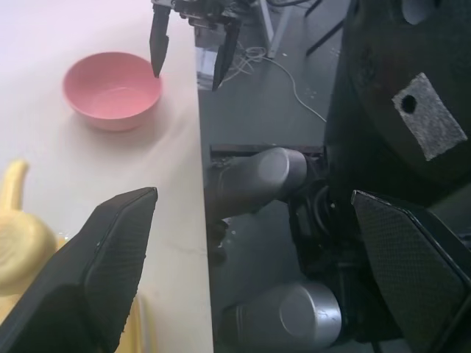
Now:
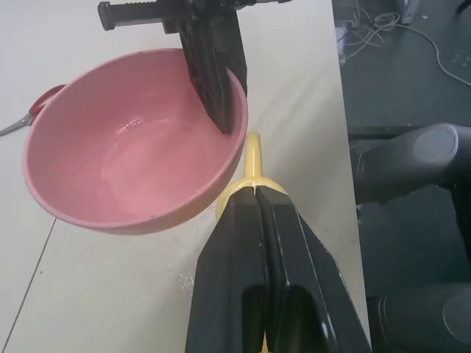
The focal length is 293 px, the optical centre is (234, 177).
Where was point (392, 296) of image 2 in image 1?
[247, 299]
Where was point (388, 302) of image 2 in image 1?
[243, 305]
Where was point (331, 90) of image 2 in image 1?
[188, 114]
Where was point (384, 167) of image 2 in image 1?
[238, 184]
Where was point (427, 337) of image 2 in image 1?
[268, 330]
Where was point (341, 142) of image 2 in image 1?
[195, 163]
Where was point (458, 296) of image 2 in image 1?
[288, 291]
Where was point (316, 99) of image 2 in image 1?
[174, 122]
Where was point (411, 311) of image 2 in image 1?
[258, 310]
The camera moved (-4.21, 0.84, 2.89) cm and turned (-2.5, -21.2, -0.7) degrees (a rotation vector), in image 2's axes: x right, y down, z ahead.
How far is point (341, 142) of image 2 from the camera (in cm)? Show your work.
Same point in image 1: (195, 163)
Lens distortion: small
Without the rotation = (195, 163) rotated by (2.5, 21.2, 0.7) degrees = (305, 150)
Shift in x = 305 - 341 = -36 px
Pixels from centre = 305 - 234 = 71 px
Depth = (focal length · move right - pixels from centre · move ahead) / shift = (293 · (-4.21) - 71 · 2.89) / (-36) = (-1233.53 - 205.19) / (-36) = -1438.72 / (-36) = 40.0 cm
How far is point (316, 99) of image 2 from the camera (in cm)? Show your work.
Same point in image 1: (174, 122)
Lens distortion: small
Without the rotation = (174, 122) rotated by (2.5, 21.2, 0.7) degrees = (284, 109)
Shift in x = 284 - 316 = -32 px
Pixels from centre = 284 - 234 = 50 px
Depth = (focal length · move right - pixels from centre · move ahead) / shift = (293 · (-4.21) - 50 · 2.89) / (-32) = (-1233.53 - 144.5) / (-32) = -1378.03 / (-32) = 43.1 cm
